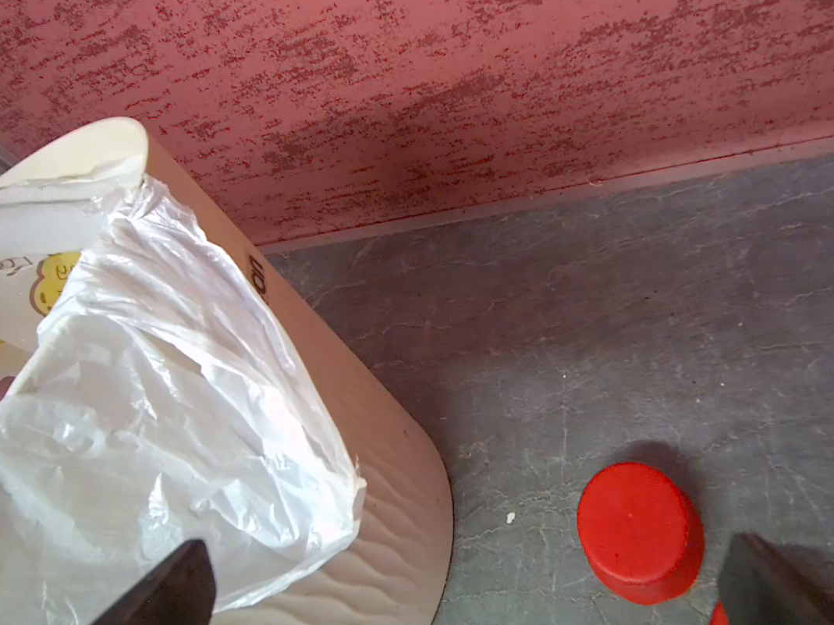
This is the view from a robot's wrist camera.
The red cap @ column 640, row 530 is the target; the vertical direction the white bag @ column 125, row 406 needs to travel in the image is down.
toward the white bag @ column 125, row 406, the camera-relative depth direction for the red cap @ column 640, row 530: closer
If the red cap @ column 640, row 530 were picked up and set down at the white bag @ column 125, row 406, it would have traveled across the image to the left.
